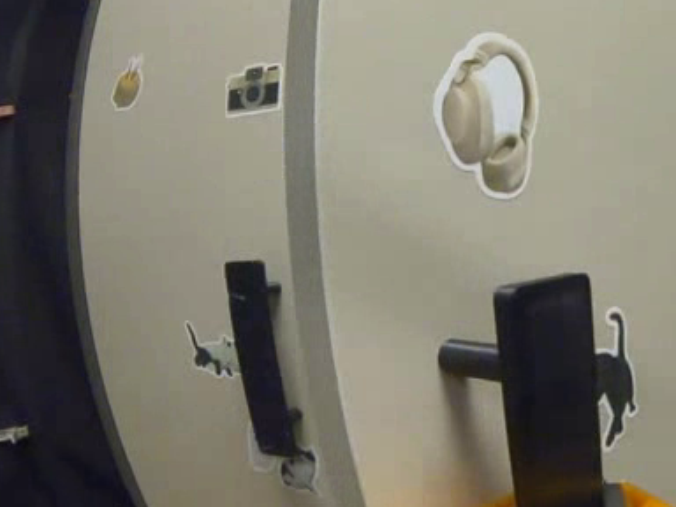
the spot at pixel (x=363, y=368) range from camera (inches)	5
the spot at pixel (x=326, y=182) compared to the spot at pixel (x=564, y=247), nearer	spot at pixel (x=326, y=182)
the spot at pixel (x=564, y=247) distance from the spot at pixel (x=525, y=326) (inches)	2
